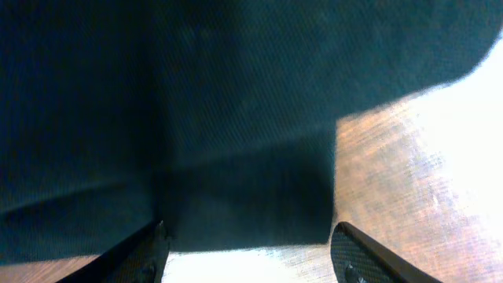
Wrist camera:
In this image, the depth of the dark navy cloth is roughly 8.2 centimeters.
